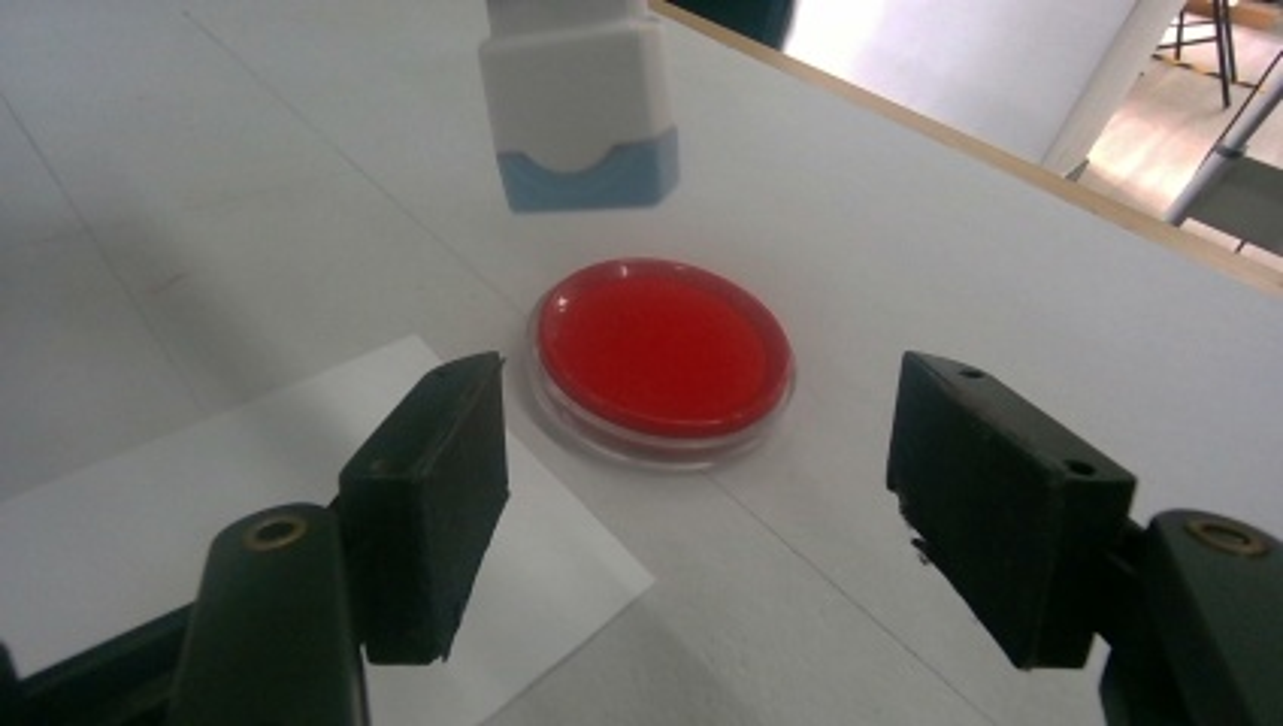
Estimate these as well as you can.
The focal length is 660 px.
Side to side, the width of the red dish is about 0.073 meters.
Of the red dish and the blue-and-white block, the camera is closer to the blue-and-white block.
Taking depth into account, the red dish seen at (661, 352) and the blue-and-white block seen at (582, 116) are 0.116 meters apart.
